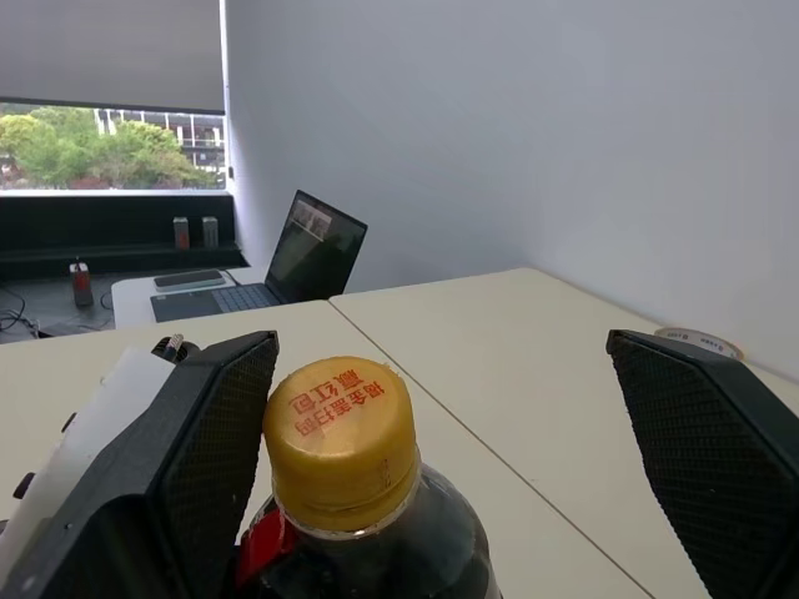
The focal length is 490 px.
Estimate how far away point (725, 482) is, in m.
0.07
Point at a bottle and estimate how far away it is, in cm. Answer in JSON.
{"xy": [376, 527], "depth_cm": 8.3}
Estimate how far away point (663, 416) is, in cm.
8.3
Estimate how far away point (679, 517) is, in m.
0.08
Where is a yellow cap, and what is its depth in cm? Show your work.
Pixel: (340, 436)
Edge pixels: (328, 358), (353, 530)
Size in pixels = sqrt((353 - 328)^2 + (530 - 358)^2) = 174 px
Physical size: about 3.1 cm
Distance from the camera = focal length * physical size / size in pixels = 490 * 3.1 / 174 = 8.7 cm
